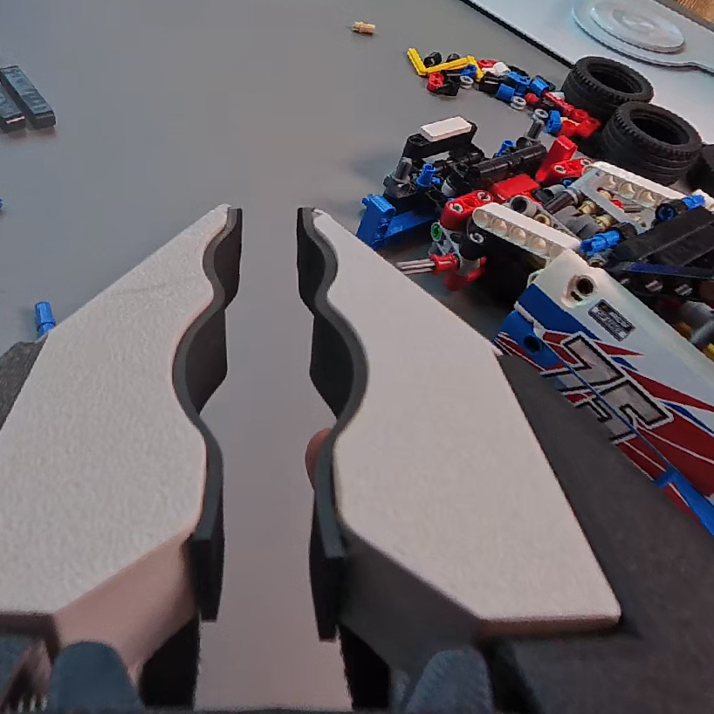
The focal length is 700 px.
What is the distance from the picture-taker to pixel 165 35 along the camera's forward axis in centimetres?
32.8

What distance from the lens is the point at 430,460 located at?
3.23 inches

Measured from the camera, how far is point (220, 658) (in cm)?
16.8

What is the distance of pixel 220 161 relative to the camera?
10.92 inches

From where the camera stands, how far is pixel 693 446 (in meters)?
0.21

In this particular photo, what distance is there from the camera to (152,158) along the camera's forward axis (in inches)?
10.54

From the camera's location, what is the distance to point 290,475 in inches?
7.95

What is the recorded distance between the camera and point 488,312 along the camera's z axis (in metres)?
0.27

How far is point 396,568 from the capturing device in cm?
7.1
